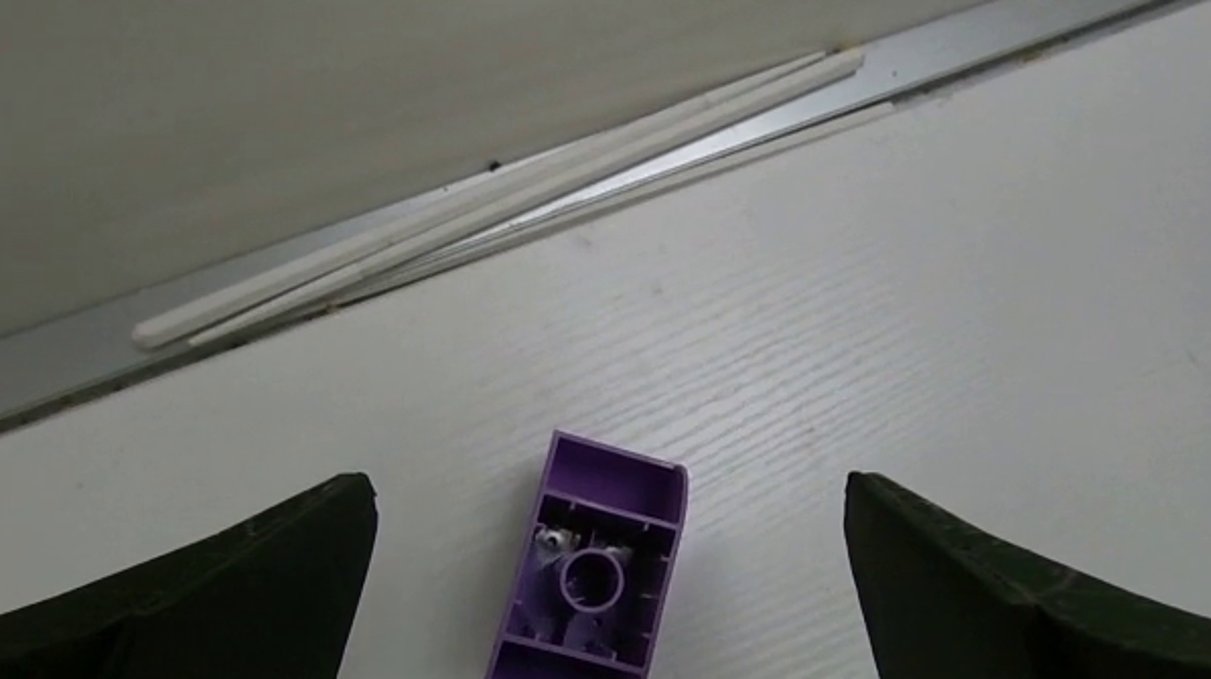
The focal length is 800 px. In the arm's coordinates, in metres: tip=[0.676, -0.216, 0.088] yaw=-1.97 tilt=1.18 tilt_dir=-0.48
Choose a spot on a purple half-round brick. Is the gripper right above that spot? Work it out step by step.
Purple half-round brick: at (585, 600)
Going straight down, the gripper lands at: (589, 509)
Error right in the picture ≈ 0.001 m
Error up in the picture ≈ -0.019 m
Picture right, in the arm's axes = (cos(yaw), sin(yaw)) = (cos(-1.97), sin(-1.97)) = (-0.389, -0.921)
Picture up, in the arm's axes = (-sin(yaw), cos(yaw)) = (0.921, -0.389)
Move = error right × picture right + error up × picture up = 0.001 × (-0.389, -0.921) + (-0.019) × (0.921, -0.389) = (-0.018, 0.006) m
Goal = tip + move = (0.676, -0.216) + (-0.018, 0.006) = (0.658, -0.210) m
Length of the move = √((-0.018)² + 0.006²) = 0.019 m
Lined up (within 0.02 m)? 0.019 < 0.02, so yes
